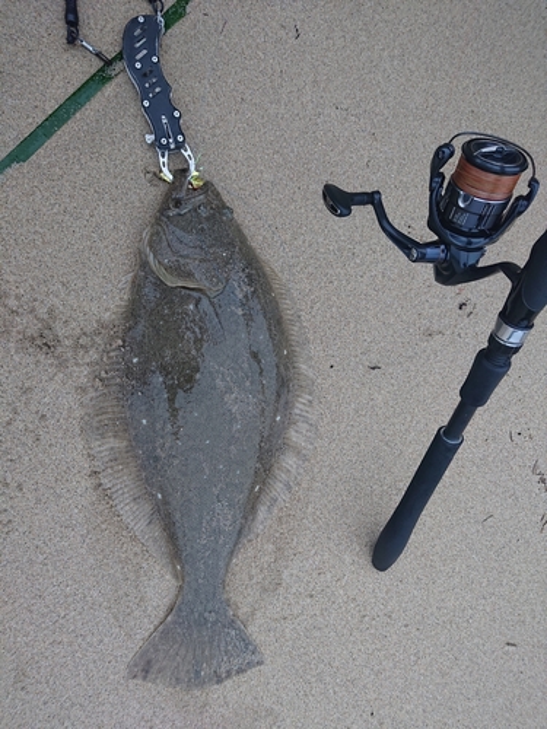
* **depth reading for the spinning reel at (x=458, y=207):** 71.5 centimetres
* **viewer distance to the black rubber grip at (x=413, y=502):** 82.0 centimetres
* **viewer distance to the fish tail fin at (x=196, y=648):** 84.7 centimetres
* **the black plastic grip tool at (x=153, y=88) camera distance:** 83.9 centimetres
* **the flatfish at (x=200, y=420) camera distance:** 82.0 centimetres
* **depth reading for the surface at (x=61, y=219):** 84.0 centimetres
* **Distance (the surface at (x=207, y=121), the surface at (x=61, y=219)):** 15.8 centimetres
